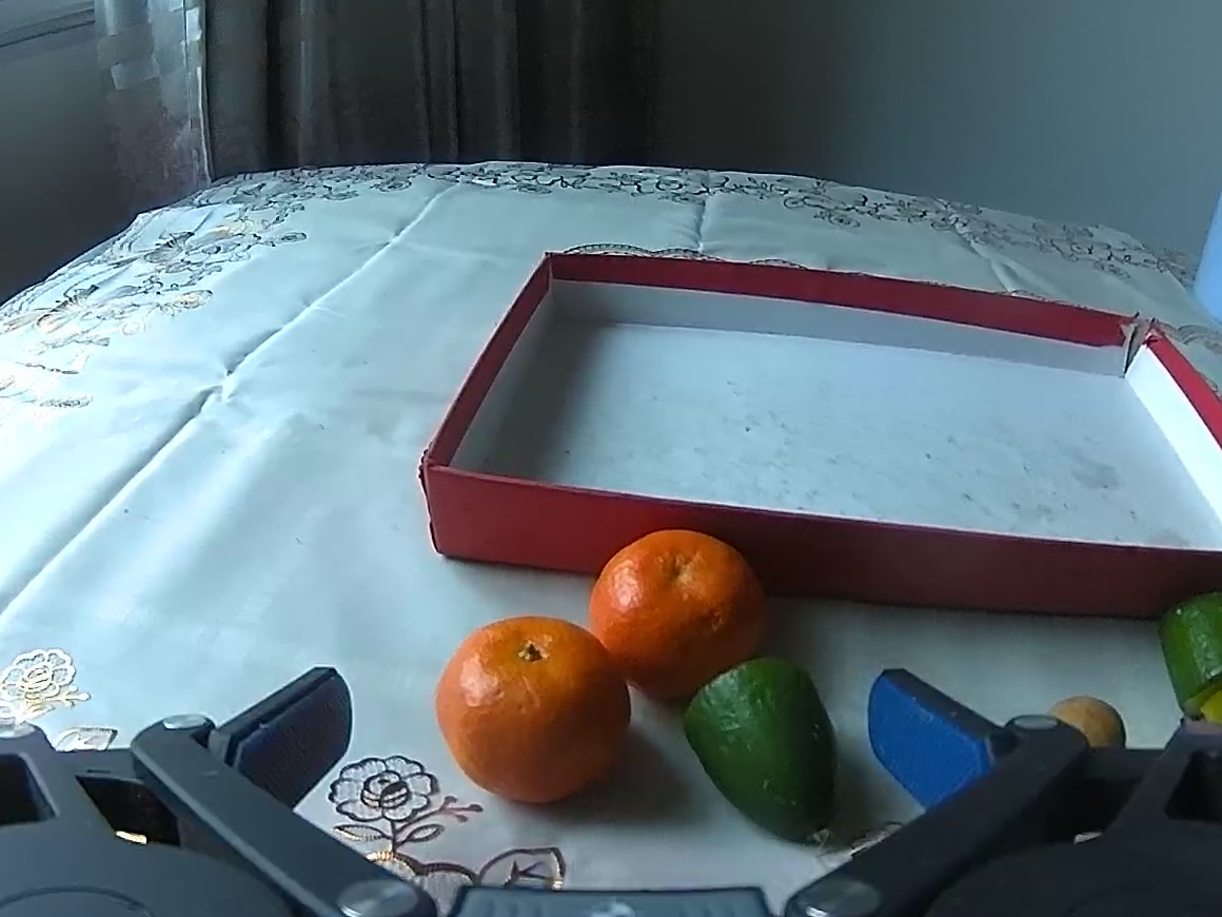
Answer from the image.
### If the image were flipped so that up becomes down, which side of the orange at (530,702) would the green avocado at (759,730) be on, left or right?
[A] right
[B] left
A

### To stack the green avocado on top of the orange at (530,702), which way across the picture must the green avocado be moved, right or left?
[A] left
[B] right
A

